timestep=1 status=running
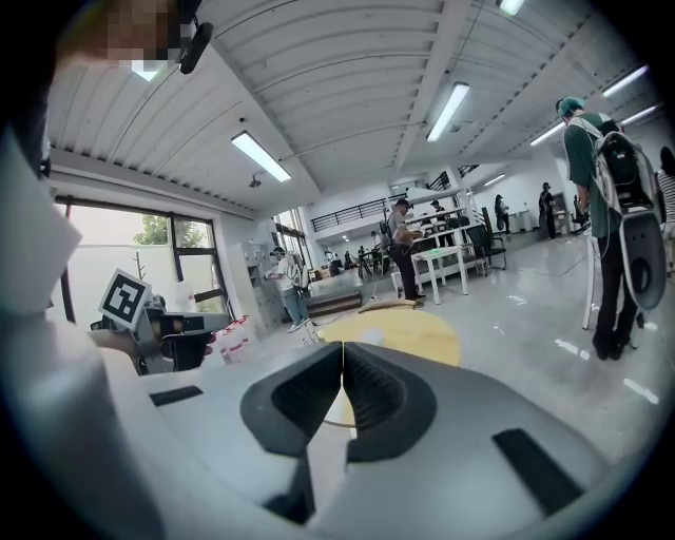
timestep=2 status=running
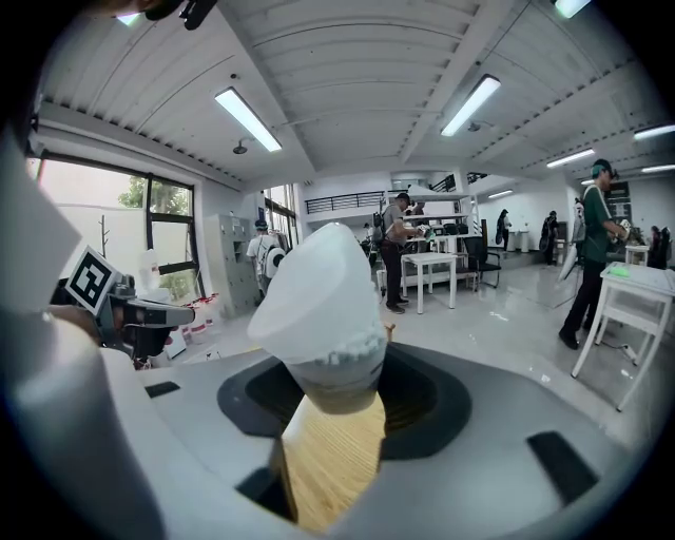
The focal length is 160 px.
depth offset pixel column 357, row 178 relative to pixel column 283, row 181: 1.61m
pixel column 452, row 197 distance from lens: 2.78m
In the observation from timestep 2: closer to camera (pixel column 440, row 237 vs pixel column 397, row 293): pixel column 397, row 293
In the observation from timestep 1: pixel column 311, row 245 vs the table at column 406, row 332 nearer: the table at column 406, row 332
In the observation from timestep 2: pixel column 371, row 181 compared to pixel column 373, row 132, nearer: pixel column 373, row 132
